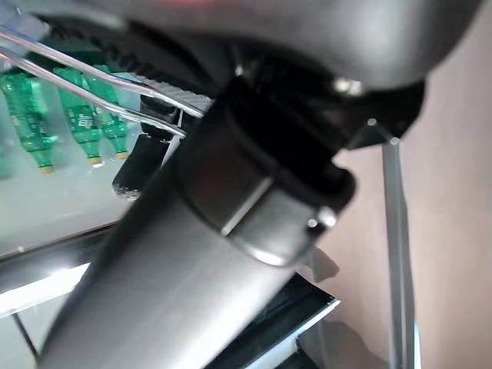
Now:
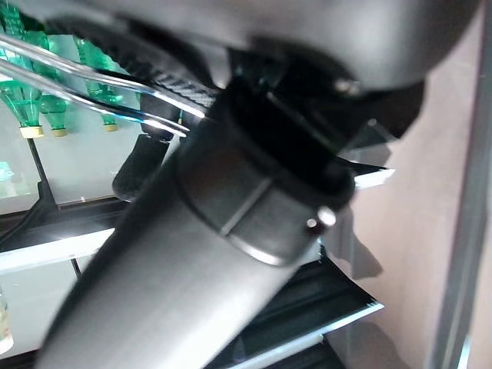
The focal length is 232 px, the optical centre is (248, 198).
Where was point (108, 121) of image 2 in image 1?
[48, 163]
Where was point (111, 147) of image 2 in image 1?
[53, 188]
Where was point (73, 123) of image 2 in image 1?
[9, 169]
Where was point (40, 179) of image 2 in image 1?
out of view
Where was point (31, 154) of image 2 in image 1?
out of view
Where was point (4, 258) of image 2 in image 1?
out of view
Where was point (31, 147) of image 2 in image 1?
out of view
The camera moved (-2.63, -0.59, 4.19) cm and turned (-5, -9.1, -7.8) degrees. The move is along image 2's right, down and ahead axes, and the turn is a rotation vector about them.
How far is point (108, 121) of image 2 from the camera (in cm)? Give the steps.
In image 1: (48, 163)
Lens distortion: small
Without the rotation = (48, 163) rotated by (5, 9.1, 7.8) degrees = (109, 125)
Parallax in y = 125 - 121 = 4 px, too small to triangulate
Depth ≈ 56.2 cm
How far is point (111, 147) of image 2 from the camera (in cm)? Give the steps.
In image 1: (53, 188)
Lens distortion: small
Without the rotation = (53, 188) rotated by (5, 9.1, 7.8) degrees = (111, 148)
Parallax in y = 148 - 147 = 1 px, too small to triangulate
Depth ≈ 59.8 cm
